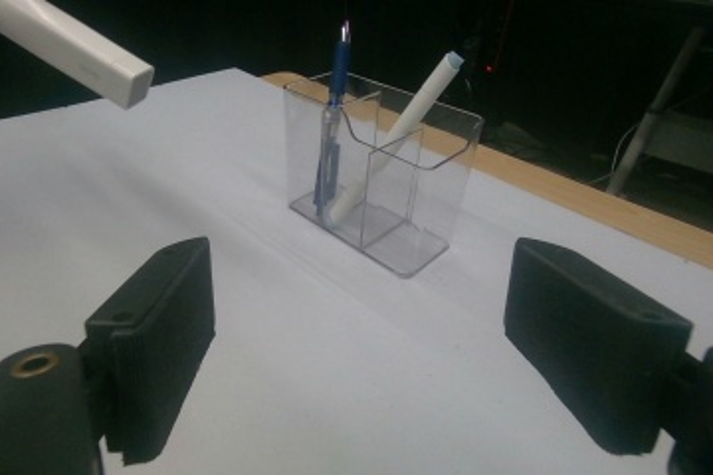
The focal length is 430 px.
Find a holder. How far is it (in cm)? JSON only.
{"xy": [401, 177], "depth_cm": 25.8}
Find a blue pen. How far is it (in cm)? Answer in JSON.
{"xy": [329, 153], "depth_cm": 29.5}
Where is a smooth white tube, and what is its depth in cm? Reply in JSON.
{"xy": [436, 84], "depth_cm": 27.3}
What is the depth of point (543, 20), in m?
1.67
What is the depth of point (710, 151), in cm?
130.4
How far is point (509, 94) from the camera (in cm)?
190.1
